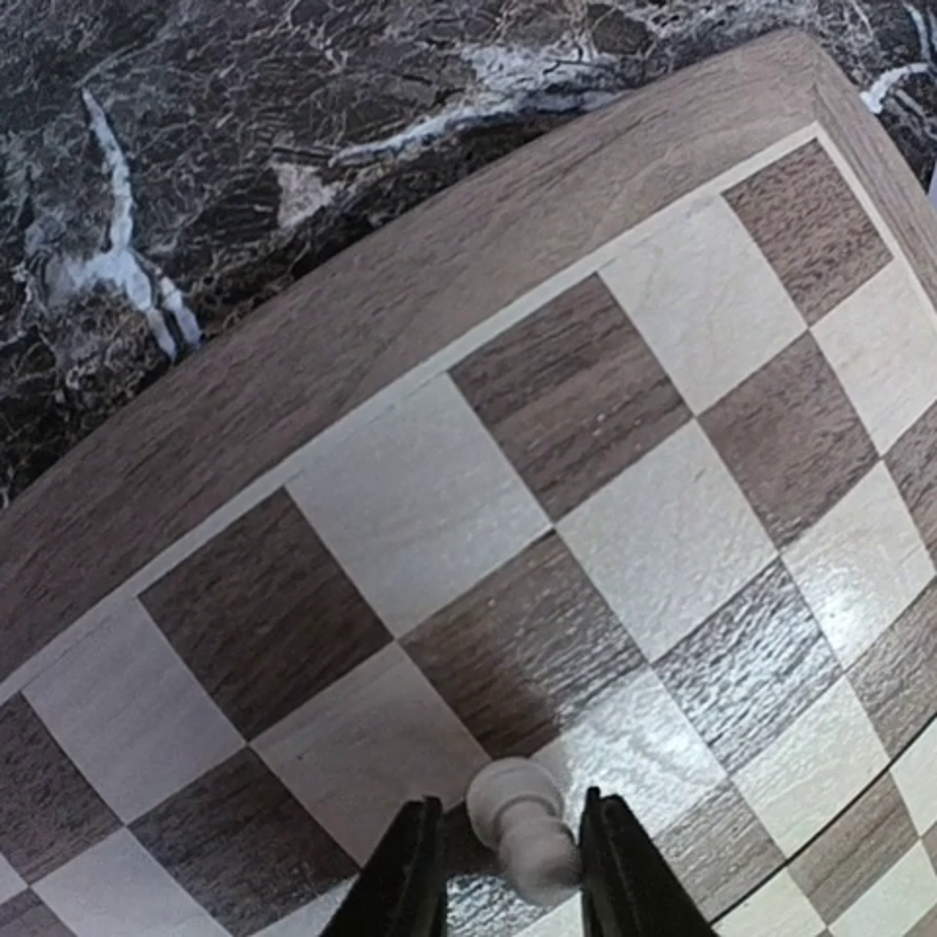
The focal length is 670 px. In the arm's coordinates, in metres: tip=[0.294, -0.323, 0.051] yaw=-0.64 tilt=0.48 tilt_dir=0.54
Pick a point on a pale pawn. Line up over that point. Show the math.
Pale pawn: pixel (520, 830)
Where the gripper would land: (514, 826)
Error right in the picture ≈ 0.000 m
Error up in the picture ≈ 0.004 m
Picture right, in the arm's axes = (cos(yaw), sin(yaw)) = (cos(-0.64), sin(-0.64)) = (0.802, -0.597)
Picture up, in the arm's axes = (-sin(yaw), cos(yaw)) = (0.597, 0.802)
Move = error right × picture right + error up × picture up = 0.000 × (0.802, -0.597) + 0.004 × (0.597, 0.802) = (0.002, 0.003) m
New position = tip + move = (0.294, -0.323) + (0.002, 0.003) = (0.296, -0.320) m
Distance to move = √(0.002² + 0.003²) = 0.004 m
Lined up before the move (within 0.02 m)? 0.004 < 0.02, so yes
